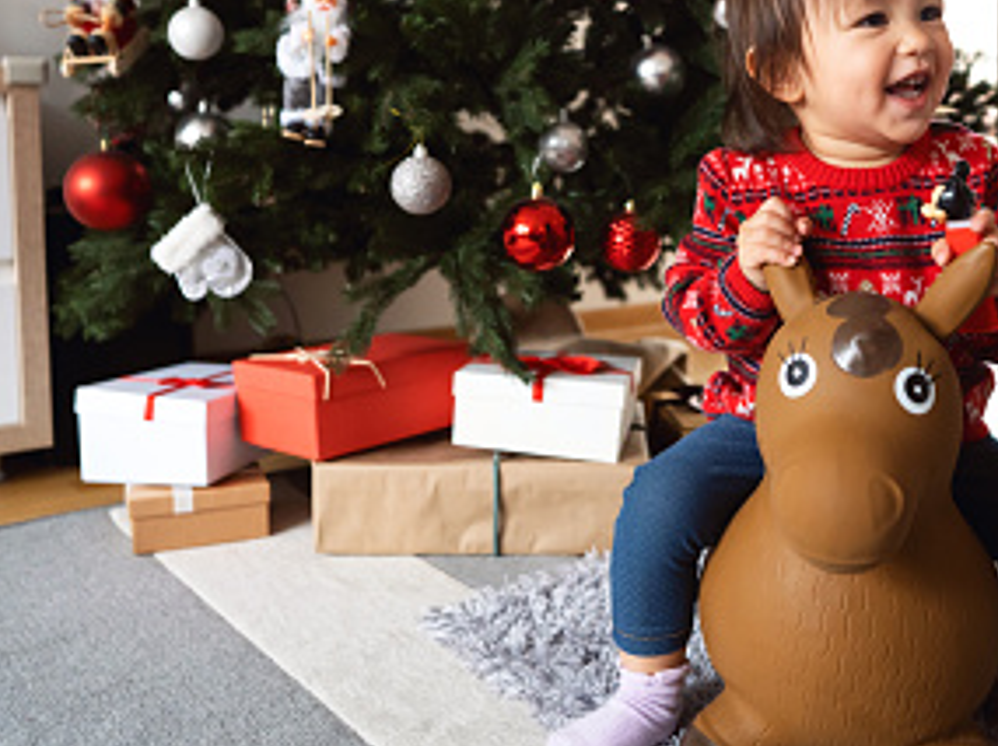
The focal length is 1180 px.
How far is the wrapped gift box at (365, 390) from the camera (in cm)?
140.8
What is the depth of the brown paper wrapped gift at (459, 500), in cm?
136.2
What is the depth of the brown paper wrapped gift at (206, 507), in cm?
138.5
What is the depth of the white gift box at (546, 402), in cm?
137.7
